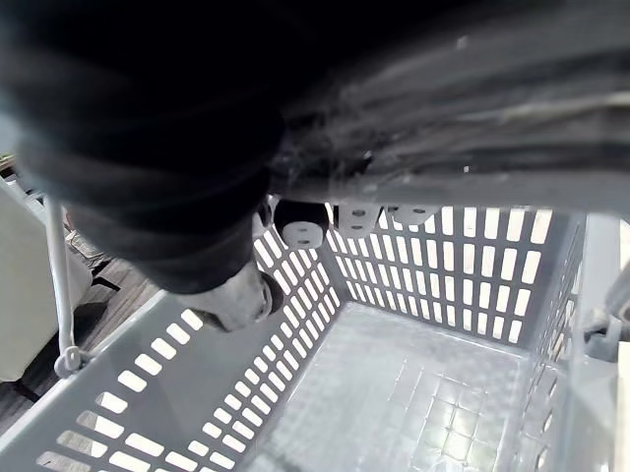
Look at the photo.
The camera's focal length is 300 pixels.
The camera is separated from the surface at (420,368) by 11.2 inches.
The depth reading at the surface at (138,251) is 2.4 inches.
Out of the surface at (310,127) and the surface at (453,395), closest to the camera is the surface at (310,127).
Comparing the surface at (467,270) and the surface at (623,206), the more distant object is the surface at (467,270).
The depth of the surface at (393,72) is 2.1 inches.
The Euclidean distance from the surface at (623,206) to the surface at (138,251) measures 3.6 inches.
